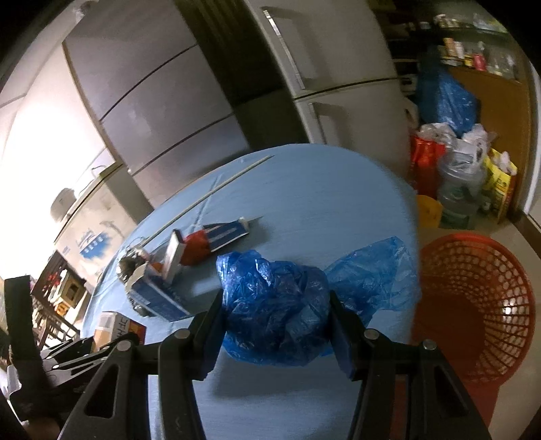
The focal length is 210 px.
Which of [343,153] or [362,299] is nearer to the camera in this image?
[362,299]

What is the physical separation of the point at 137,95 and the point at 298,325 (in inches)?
37.45

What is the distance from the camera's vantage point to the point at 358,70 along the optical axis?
1.931 ft

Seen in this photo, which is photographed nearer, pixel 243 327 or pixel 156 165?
pixel 243 327

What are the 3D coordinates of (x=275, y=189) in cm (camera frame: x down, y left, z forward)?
(-10.2, -0.4, 43.3)

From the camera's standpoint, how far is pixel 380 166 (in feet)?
1.15

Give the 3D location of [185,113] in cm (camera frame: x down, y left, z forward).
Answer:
(-48.6, 34.5, 65.4)

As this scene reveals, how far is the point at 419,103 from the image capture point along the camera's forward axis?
0.83 meters

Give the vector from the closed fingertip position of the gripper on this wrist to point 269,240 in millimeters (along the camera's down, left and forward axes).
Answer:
(-33, 7, 190)

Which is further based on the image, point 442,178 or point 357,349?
point 442,178

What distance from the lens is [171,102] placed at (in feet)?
2.01

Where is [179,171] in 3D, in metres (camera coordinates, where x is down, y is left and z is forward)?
(-0.293, 0.414, 0.814)

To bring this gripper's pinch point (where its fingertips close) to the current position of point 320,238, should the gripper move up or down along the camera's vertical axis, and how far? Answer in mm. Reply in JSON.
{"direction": "up", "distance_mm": 36}

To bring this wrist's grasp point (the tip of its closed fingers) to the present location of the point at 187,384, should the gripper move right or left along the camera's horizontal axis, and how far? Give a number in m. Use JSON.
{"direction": "left", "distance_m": 0.028}

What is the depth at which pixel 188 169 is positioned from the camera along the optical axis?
81.5 cm

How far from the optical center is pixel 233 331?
0.10m

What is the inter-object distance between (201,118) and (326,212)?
66.7 centimetres

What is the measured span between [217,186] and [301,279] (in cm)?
53.7

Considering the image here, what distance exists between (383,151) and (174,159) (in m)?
0.95

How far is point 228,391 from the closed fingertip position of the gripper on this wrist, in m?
0.14

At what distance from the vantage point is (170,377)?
49mm

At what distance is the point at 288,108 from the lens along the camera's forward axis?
1248 mm

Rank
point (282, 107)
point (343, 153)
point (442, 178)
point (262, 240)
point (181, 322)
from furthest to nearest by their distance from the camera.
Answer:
point (282, 107)
point (442, 178)
point (343, 153)
point (262, 240)
point (181, 322)

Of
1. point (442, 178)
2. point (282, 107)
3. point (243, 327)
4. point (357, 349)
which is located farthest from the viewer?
point (282, 107)

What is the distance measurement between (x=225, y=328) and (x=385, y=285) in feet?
0.31

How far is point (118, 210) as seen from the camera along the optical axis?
964 millimetres

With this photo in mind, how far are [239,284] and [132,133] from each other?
0.94m
